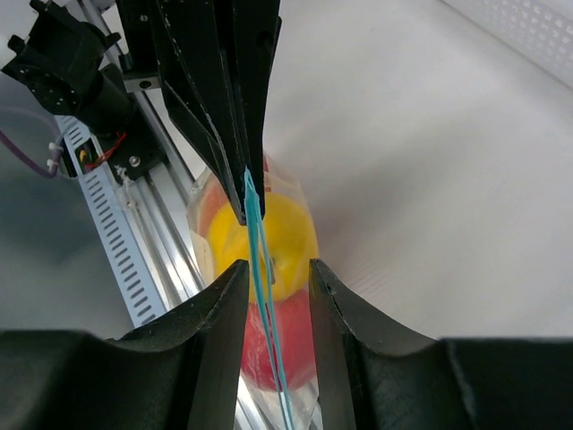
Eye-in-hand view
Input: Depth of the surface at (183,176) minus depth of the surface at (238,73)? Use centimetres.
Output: 27.2
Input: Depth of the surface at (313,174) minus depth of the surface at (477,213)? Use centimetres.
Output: 5.6
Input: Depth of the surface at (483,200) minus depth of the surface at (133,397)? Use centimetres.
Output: 27.3
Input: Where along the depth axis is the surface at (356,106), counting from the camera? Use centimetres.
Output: 38.2
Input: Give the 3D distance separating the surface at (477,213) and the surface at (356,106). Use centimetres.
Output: 16.6
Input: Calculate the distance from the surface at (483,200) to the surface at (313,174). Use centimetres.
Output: 16.2
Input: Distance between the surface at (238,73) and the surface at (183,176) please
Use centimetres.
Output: 29.1
